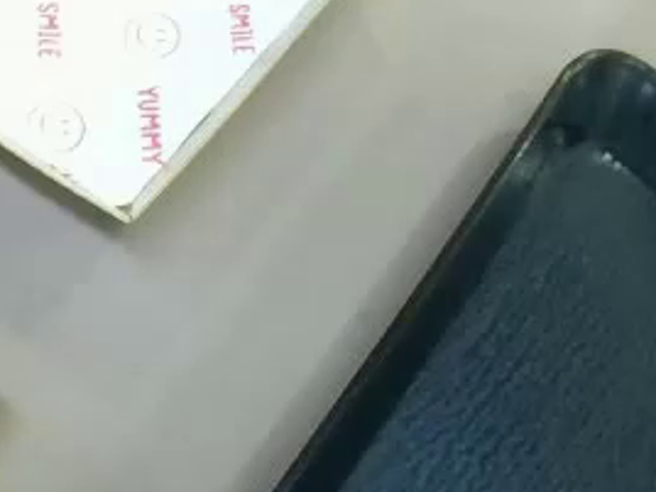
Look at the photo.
Looking through the camera, the tan table at column 184, row 351 is about 0.246 m away.
The black tray at column 622, row 400 is at a depth of 0.274 m.
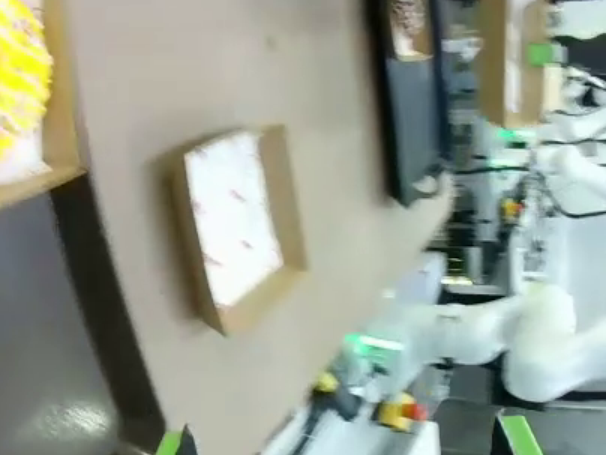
Looking through the camera, pixel column 123, row 386 is about 0.332 m away.
Pixel column 555, row 424 is at a depth of 3.896 m.
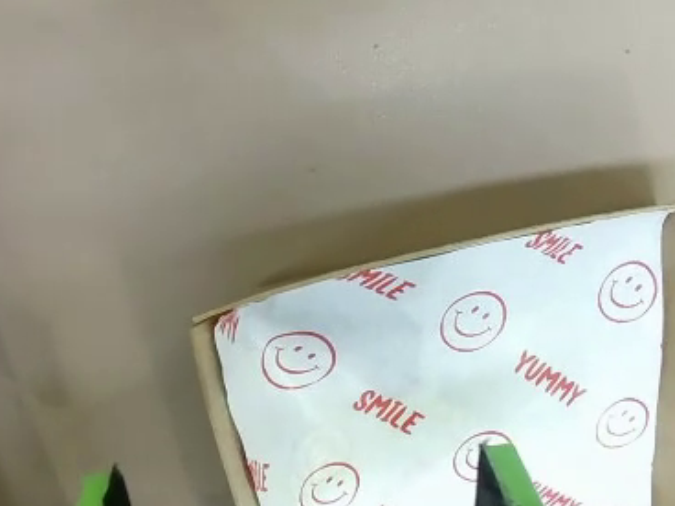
Looking through the camera, pixel column 615, row 90 is about 0.156 m away.
Pixel column 387, row 41 is at a depth of 0.146 m.
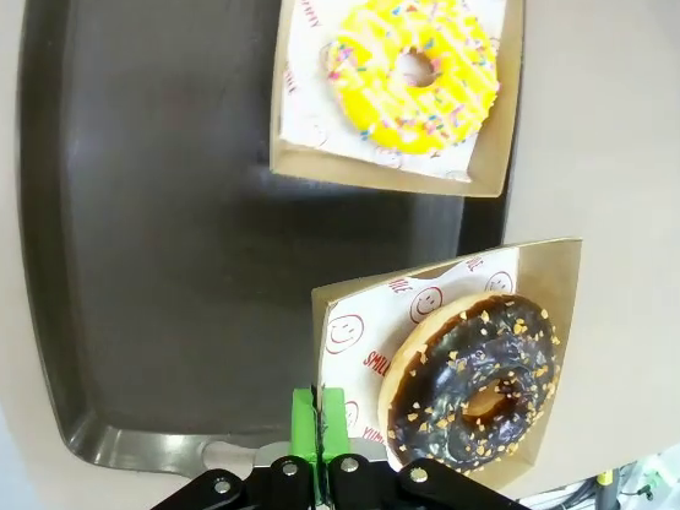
Looking through the camera, the yellow-iced donut at column 412, row 82 is about 0.226 m away.
Pixel column 362, row 87 is at a depth of 0.210 m.
